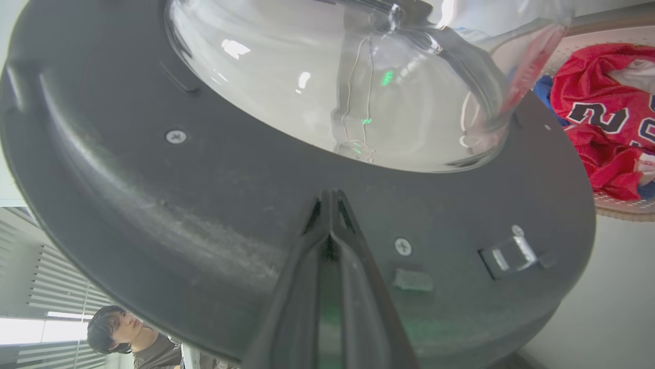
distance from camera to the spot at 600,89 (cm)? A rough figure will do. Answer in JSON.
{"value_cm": 35}
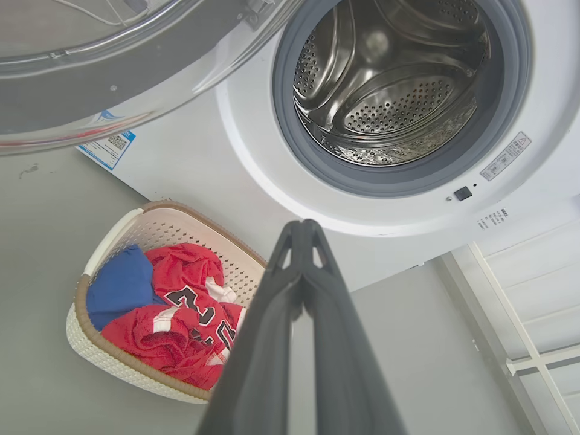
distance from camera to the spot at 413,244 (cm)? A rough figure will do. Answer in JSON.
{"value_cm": 54}
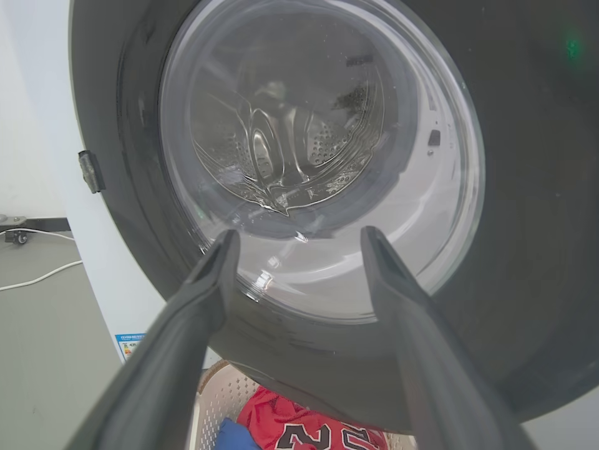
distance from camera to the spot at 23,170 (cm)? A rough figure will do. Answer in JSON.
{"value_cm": 93}
